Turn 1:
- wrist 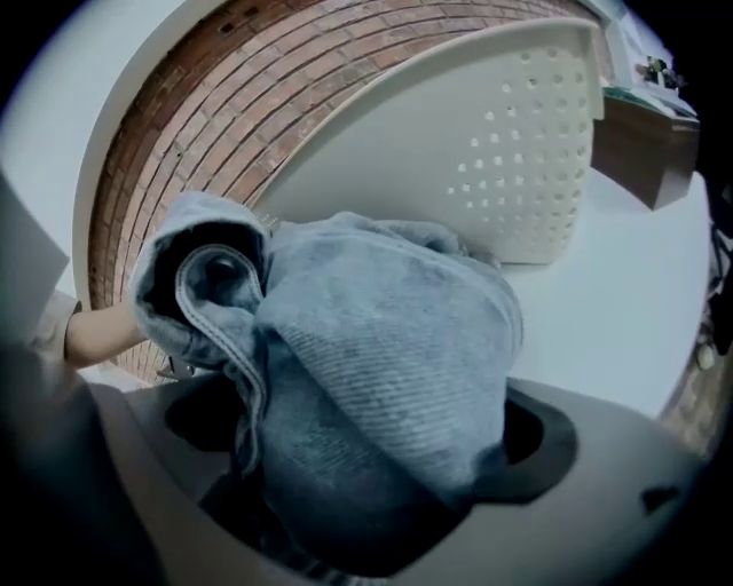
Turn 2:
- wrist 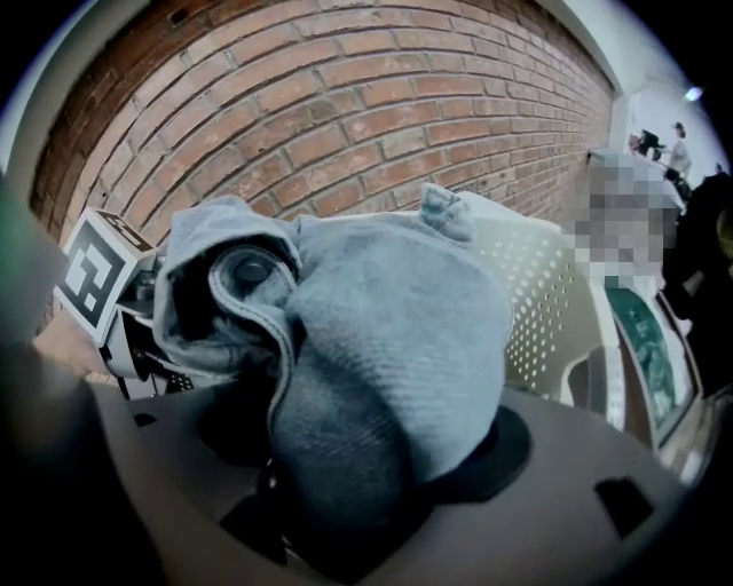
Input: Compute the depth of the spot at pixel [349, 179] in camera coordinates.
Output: About 12.8 inches.
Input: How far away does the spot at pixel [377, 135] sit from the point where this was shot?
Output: About 10.9 inches.
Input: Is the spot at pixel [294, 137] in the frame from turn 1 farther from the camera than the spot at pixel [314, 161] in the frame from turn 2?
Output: Yes.
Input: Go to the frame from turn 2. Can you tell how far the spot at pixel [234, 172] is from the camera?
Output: About 9.4 inches.
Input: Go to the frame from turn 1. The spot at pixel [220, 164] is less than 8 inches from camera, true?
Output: No.
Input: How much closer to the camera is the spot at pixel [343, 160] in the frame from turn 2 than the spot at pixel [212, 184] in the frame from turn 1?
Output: 1.9 inches.
